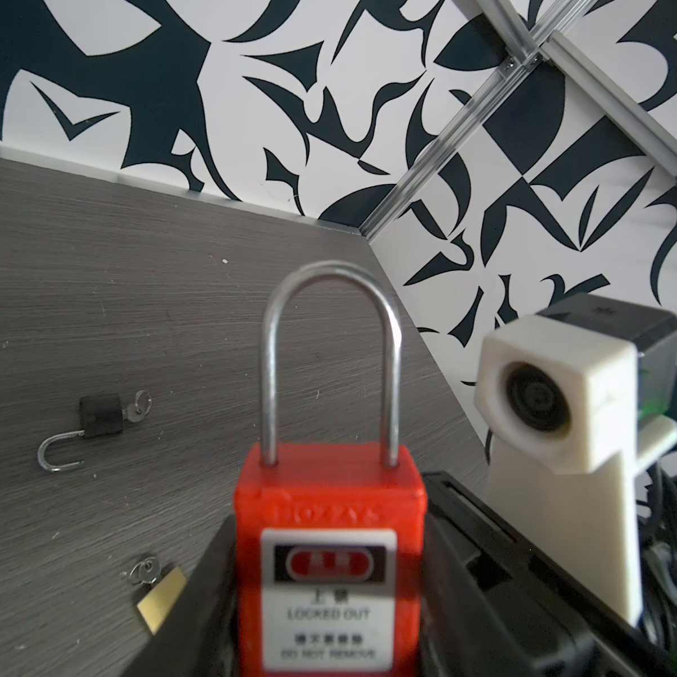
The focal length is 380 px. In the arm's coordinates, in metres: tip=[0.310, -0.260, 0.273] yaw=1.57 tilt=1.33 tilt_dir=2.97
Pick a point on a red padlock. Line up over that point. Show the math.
Red padlock: at (331, 504)
Where the gripper would land: (322, 542)
Gap right in the image ≈ -0.013 m, after correcting for the viewing angle (in raw pixels, the point is right of the landing spot)
Gap up in the image ≈ -0.002 m
Image right, in the arm's axes = (cos(yaw), sin(yaw)) = (cos(1.57), sin(1.57)) = (0.001, 1.000)
Image up, in the arm's axes = (-sin(yaw), cos(yaw)) = (-1.000, 0.001)
Move = gap right × image right + gap up × image up = -0.013 × (0.001, 1.000) + (-0.002) × (-1.000, 0.001) = (0.002, -0.013) m
New position = tip + move = (0.310, -0.260) + (0.002, -0.013) = (0.312, -0.273) m
Distance to move = √(0.002² + (-0.013)²) = 0.013 m
Lined up to begin with (within 0.02 m)? 0.013 < 0.02, so yes
